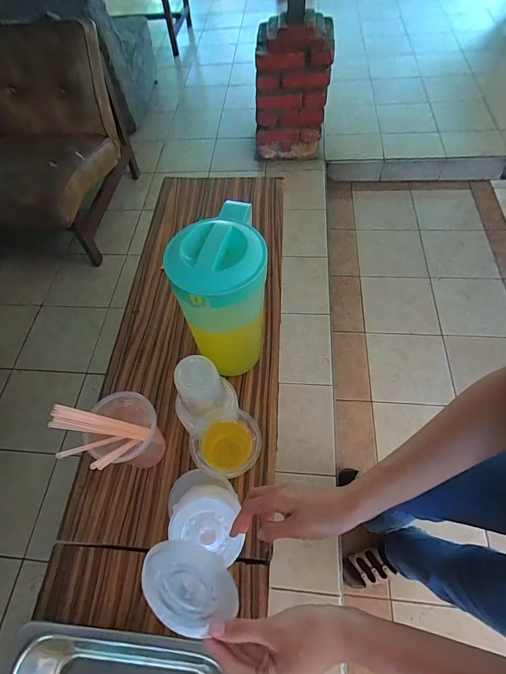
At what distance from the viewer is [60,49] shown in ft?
4.125

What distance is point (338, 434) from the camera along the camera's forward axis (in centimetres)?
122.2

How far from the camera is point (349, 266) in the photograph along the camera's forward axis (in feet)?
5.204

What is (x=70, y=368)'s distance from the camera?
1253 mm

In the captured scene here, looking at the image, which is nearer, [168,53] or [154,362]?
[154,362]

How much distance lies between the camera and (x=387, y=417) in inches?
48.92

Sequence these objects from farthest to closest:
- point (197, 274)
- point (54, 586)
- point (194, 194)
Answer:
point (194, 194) → point (54, 586) → point (197, 274)

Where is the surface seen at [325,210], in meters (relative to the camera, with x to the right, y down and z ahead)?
(0.336, -0.583, 1.672)

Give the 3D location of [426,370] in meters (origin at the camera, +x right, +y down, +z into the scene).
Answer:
(0.645, 0.128, 1.326)

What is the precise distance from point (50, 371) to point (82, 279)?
435 mm

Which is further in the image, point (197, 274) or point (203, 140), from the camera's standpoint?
point (203, 140)

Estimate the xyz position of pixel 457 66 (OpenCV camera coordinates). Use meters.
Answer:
(1.131, -1.499, 2.065)

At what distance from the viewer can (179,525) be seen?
415 mm

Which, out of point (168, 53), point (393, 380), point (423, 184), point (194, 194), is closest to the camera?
point (194, 194)

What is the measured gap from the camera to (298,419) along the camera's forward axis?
3.747ft

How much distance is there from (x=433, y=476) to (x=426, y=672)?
0.151 m

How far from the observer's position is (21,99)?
1354 mm

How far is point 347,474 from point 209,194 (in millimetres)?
927

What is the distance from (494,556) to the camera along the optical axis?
1.912 feet

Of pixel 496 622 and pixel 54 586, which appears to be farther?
pixel 496 622

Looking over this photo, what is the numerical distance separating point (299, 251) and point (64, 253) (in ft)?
3.589

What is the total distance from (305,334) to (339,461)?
456 mm

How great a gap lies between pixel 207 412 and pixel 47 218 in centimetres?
117.0
